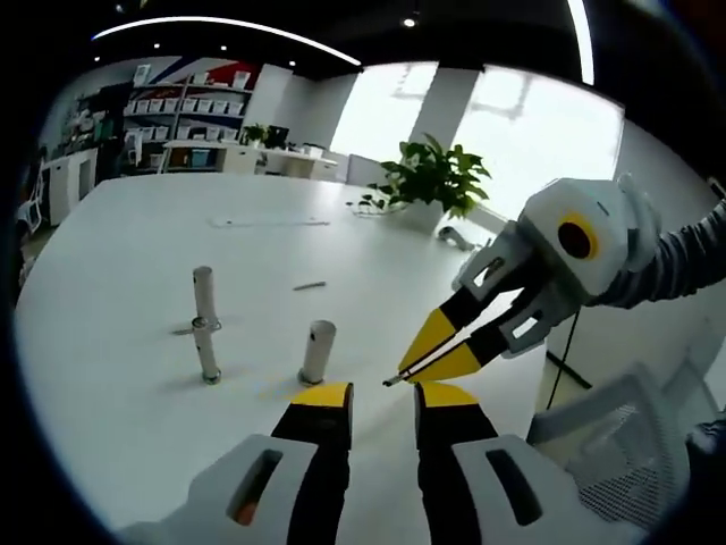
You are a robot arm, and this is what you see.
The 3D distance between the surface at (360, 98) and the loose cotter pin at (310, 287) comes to 443 cm.
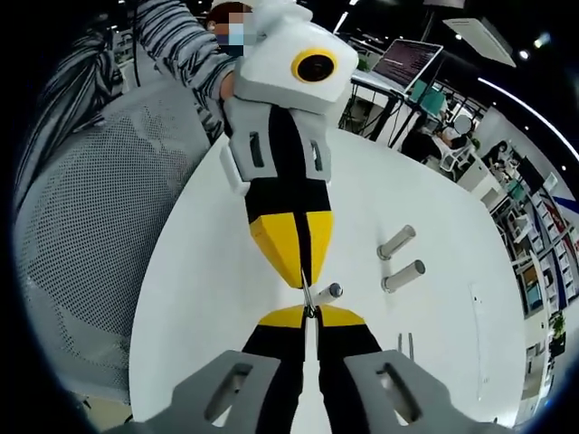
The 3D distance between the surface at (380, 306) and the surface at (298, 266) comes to 17 cm.
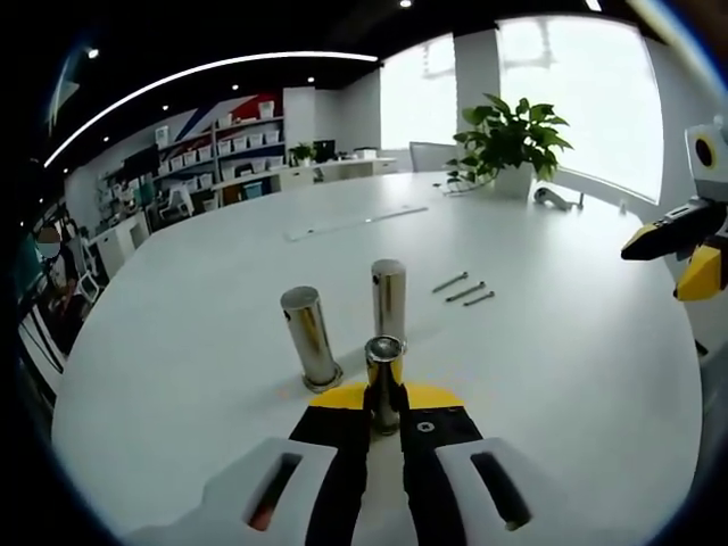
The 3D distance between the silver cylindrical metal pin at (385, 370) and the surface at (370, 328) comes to 10 cm.
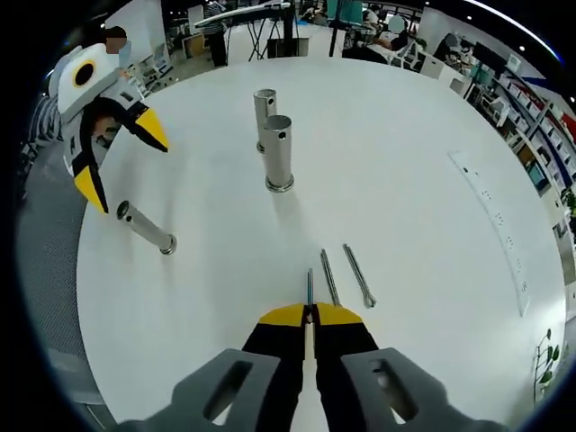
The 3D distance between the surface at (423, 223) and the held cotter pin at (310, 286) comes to 12 cm.
